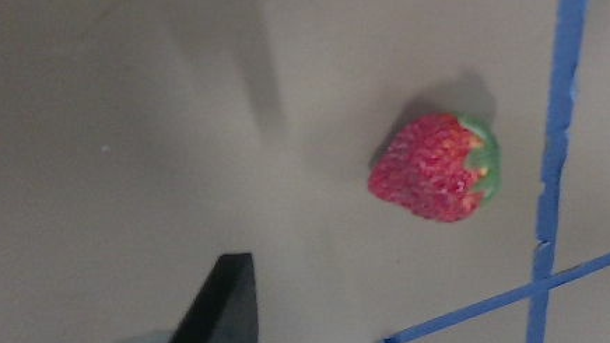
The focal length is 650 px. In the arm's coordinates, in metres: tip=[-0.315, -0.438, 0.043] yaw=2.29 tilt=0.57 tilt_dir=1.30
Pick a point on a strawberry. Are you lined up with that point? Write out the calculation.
Strawberry: at (438, 167)
Spot straight below the gripper: (410, 191)
Error right in the picture ≈ 0.008 m
Error up in the picture ≈ 0.008 m
Picture right, in the arm's axes = (cos(yaw), sin(yaw)) = (cos(2.29), sin(2.29)) = (-0.659, 0.752)
Picture up, in the arm's axes = (-sin(yaw), cos(yaw)) = (-0.752, -0.659)
Move = error right × picture right + error up × picture up = 0.008 × (-0.659, 0.752) + 0.008 × (-0.752, -0.659) = (-0.011, 0.001) m
Target = tip + move = (-0.315, -0.438) + (-0.011, 0.001) = (-0.326, -0.437) m
Distance to move = √((-0.011)² + 0.001²) = 0.011 m
Lined up (within 0.02 m)? 0.011 < 0.02, so yes
